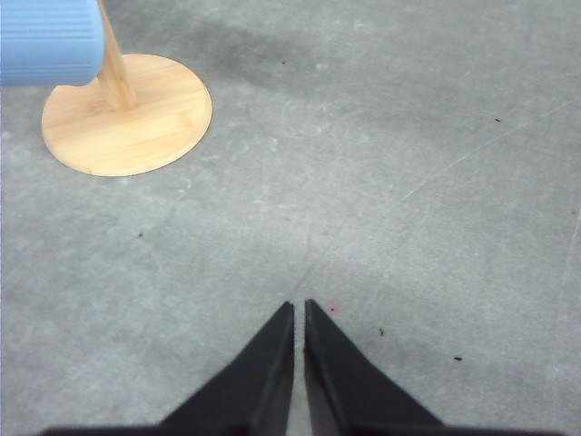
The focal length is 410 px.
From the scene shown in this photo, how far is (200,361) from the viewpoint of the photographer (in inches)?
10.68

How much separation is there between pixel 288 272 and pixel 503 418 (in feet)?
0.55

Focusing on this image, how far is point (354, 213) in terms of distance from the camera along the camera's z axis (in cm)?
34.0

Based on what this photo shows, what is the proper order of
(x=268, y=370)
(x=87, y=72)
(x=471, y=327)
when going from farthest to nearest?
(x=471, y=327) > (x=87, y=72) > (x=268, y=370)

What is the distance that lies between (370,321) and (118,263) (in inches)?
7.46

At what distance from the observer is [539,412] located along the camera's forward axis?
264 mm

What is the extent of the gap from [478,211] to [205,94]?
0.879ft

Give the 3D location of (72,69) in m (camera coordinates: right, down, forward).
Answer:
(-0.140, -0.091, 0.256)

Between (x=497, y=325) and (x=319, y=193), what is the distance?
0.546 feet

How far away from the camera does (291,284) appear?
303 millimetres

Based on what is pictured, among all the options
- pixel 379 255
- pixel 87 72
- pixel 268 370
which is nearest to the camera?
pixel 268 370

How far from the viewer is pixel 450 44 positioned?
18.51 inches

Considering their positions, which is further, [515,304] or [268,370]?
[515,304]

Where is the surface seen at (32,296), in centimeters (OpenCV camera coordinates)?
(-18.7, 5.6, 29.0)

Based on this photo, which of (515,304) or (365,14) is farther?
(365,14)

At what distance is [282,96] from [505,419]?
326mm

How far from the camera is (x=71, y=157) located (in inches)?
13.59

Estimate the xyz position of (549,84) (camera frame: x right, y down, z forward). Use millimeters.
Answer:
(268, -142, 440)

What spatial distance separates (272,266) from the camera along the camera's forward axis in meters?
0.31

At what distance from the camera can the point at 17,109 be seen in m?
0.39

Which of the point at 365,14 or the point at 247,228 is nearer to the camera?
the point at 247,228

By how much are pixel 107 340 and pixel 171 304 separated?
4.5 centimetres

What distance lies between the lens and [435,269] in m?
0.32
